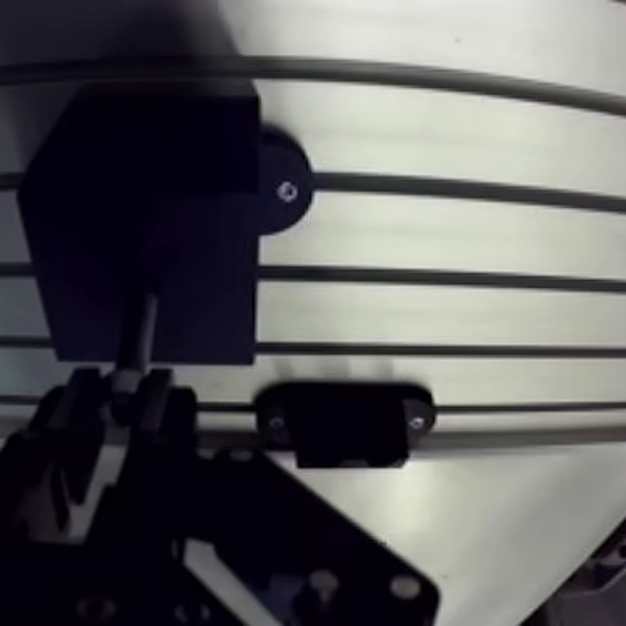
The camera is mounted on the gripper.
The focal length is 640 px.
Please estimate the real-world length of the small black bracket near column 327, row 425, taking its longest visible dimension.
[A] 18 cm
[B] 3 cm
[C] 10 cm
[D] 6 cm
C
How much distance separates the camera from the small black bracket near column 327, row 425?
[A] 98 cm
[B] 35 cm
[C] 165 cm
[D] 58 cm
B
